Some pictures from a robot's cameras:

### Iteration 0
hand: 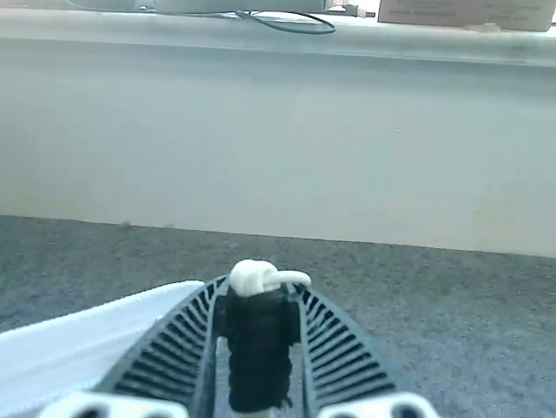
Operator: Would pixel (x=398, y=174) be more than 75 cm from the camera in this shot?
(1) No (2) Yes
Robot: 1
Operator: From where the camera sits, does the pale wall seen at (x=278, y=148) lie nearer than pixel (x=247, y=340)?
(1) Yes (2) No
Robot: 2
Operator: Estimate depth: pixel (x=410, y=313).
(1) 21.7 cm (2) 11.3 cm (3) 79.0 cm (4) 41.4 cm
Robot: 4

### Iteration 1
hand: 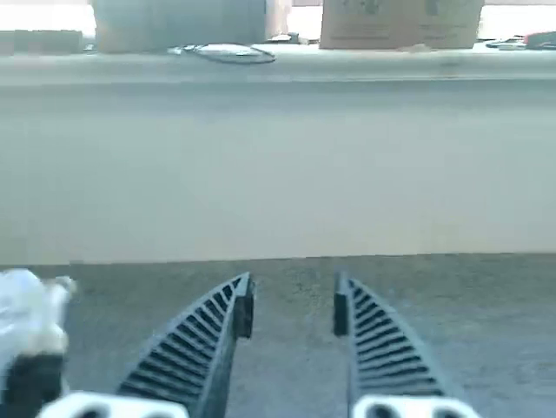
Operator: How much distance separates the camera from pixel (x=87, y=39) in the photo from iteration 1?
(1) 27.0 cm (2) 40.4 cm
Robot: 2
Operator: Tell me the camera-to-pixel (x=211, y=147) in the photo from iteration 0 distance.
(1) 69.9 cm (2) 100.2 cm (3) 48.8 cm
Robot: 3
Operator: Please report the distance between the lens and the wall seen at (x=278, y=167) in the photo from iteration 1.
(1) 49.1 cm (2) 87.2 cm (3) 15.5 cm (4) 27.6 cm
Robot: 1
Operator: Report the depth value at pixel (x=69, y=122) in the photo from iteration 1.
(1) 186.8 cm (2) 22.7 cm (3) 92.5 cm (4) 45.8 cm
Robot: 4
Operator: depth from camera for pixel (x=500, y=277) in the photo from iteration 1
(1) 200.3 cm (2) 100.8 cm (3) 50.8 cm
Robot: 3
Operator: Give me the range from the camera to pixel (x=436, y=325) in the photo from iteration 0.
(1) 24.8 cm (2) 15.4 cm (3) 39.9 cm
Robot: 3
